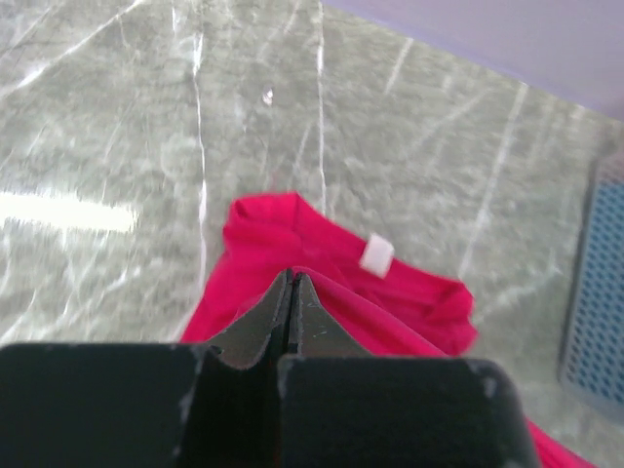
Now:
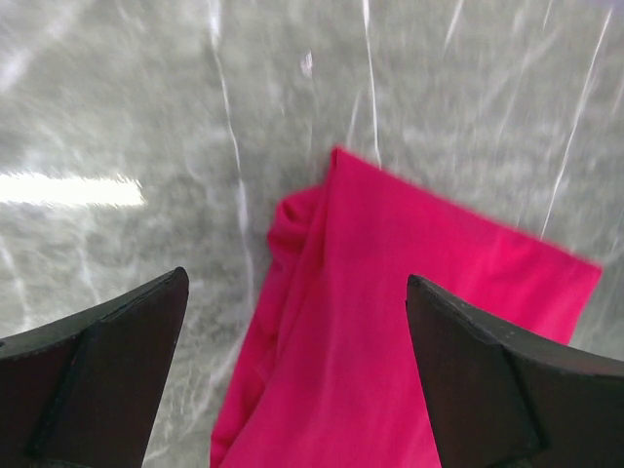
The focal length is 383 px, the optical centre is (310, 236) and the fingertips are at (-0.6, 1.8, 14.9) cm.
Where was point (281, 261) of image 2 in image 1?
[230, 251]
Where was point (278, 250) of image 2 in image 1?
[229, 242]
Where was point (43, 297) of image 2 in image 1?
[25, 254]
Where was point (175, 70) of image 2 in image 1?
[161, 89]
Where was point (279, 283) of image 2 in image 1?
[226, 269]
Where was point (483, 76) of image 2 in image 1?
[416, 122]
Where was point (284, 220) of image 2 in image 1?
[236, 217]
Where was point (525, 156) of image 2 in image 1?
[451, 191]
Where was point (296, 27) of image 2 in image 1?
[262, 67]
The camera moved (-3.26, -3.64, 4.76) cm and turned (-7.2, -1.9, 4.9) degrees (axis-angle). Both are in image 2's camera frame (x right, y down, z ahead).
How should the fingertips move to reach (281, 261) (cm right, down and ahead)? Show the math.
In image 1: (230, 251)
Lens distortion: small
With the camera's turn undone = (230, 251) rotated by (7.2, 1.9, -4.9) degrees = (243, 209)
Parallax in y = 209 - 261 = -52 px
Pixels from centre = 209 - 236 = -27 px
Depth = (focal length * move down - pixels from centre * move ahead) / parallax = (383 * (-3.64) - (-27) * 4.76) / (-52) = (-1394.12 - (-128.52)) / (-52) = -1265.6 / (-52) = 24.3 cm
Right of the camera = (x - centre x) * depth / focal length = (281 - 310) * 24.3 / 383 = -1.8 cm
Down from the camera = (y - centre y) * depth / focal length = (261 - 236) * 24.3 / 383 = 1.6 cm
Offset = (right, down, depth) - fingertips = (-1.8, 1.6, 24.3) - (-0.6, 1.8, 14.9) = (-1.2, -0.2, 9.4) cm
Would closing now pinch that exact spot? no
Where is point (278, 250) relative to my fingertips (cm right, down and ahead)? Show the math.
In image 1: (229, 242)
Lens distortion: small
With the camera's turn undone = (229, 242) rotated by (7.2, 1.9, -4.9) degrees = (241, 200)
Parallax in y = 200 - 250 = -50 px
Pixels from centre = 200 - 236 = -36 px
Depth = (focal length * move down - pixels from centre * move ahead) / parallax = (383 * (-3.64) - (-36) * 4.76) / (-50) = (-1394.12 - (-171.36)) / (-50) = -1222.76 / (-50) = 24.5 cm
Right of the camera = (x - centre x) * depth / focal length = (278 - 310) * 24.5 / 383 = -2.0 cm
Down from the camera = (y - centre y) * depth / focal length = (250 - 236) * 24.5 / 383 = 0.9 cm
Offset = (right, down, depth) - fingertips = (-2.0, 0.9, 24.5) - (-0.6, 1.8, 14.9) = (-1.4, -0.9, 9.6) cm
Would closing now pinch that exact spot? no
